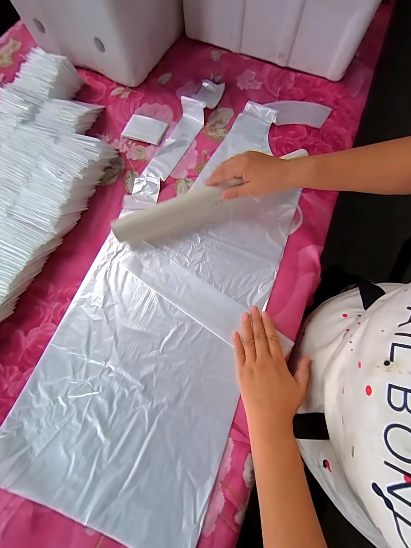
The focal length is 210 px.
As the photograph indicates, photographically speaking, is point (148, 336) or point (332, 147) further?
point (332, 147)

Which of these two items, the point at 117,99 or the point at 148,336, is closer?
the point at 148,336

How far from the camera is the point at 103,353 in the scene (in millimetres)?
333

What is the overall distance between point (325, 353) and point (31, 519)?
445mm

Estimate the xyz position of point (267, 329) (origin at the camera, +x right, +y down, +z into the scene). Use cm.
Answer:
(9.1, 8.2, 31.3)

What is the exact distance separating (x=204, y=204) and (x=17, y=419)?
42.9cm

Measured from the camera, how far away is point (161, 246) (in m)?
0.381

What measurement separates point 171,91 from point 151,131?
12.4 centimetres

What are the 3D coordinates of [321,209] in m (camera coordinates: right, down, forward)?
(0.217, -0.120, 0.399)

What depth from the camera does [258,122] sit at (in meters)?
0.448

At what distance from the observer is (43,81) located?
0.430 meters

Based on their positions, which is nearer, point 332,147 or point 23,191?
point 23,191

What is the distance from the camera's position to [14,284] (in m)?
0.332

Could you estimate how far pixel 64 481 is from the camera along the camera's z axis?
0.934 ft

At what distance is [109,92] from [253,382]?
0.652m

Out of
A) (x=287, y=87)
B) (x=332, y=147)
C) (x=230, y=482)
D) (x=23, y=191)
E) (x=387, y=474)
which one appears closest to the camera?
(x=387, y=474)

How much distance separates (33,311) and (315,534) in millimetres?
456

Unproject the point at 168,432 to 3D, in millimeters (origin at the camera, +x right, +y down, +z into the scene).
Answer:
(-51, 223, 299)

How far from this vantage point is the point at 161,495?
10.95 inches

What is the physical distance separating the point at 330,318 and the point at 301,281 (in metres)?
0.073

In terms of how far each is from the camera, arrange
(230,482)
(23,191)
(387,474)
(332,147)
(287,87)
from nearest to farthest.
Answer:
(387,474) → (230,482) → (23,191) → (332,147) → (287,87)

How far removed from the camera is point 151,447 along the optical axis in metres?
0.296

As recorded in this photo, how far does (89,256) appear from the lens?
379 millimetres
